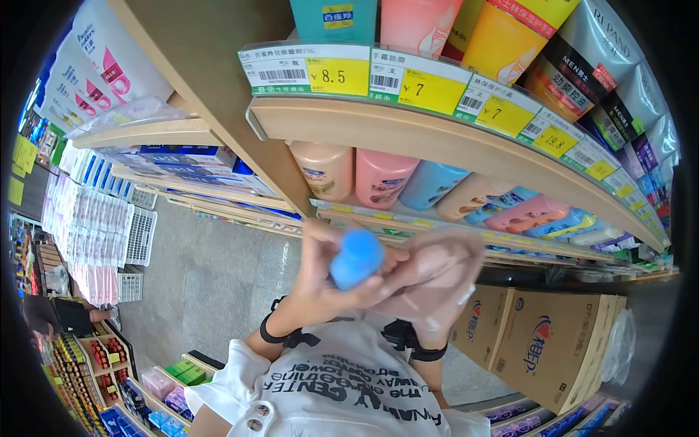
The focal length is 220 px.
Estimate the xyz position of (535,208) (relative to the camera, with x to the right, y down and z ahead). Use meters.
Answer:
(0.304, -0.012, 0.266)

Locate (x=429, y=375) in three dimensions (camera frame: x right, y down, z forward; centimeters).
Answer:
(13.7, 26.5, 28.1)

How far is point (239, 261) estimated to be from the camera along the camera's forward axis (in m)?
1.327

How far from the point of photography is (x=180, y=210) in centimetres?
139.4

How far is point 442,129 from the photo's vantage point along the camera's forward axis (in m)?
0.121

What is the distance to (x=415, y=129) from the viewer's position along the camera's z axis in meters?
0.127

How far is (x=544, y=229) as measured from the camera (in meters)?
0.342

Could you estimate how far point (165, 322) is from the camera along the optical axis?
4.121 feet

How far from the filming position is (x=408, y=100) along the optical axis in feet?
0.388

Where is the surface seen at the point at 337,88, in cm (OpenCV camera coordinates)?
(-0.6, -7.7, 12.0)

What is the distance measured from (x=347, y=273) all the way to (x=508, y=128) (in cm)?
15.8

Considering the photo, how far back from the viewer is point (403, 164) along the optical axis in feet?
0.847

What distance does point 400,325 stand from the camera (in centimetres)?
28.5
